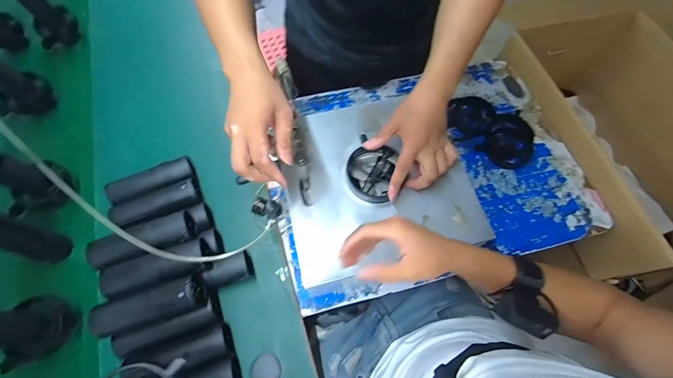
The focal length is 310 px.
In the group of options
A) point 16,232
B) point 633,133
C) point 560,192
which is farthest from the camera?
point 633,133

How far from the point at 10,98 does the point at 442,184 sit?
3.137ft

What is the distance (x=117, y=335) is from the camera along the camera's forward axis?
19.97 inches

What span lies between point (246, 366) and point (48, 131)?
0.74 meters

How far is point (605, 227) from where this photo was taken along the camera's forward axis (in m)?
0.65

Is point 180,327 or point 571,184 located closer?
point 180,327

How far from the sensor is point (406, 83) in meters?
0.82

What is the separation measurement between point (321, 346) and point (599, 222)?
24.92 inches

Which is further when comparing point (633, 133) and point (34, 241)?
point (633, 133)

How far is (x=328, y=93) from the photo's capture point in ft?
2.63

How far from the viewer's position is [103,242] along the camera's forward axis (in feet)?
1.78

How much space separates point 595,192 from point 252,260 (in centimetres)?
74.8

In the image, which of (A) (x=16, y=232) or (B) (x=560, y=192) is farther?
(B) (x=560, y=192)

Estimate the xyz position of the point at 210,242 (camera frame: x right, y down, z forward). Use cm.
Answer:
(-23.2, 10.0, 57.6)

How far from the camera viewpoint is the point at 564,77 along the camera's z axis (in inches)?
40.46

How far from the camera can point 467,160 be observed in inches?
28.45

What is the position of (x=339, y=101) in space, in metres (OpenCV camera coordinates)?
(0.008, -0.223, 0.792)

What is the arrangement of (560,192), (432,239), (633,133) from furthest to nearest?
(633,133) → (560,192) → (432,239)

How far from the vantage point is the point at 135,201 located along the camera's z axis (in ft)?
1.97

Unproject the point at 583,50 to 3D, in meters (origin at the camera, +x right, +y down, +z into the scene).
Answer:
(0.699, -0.390, 0.881)

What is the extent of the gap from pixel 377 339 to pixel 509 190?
1.397 ft

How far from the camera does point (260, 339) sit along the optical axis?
0.56 m

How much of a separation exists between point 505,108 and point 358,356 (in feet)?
2.20
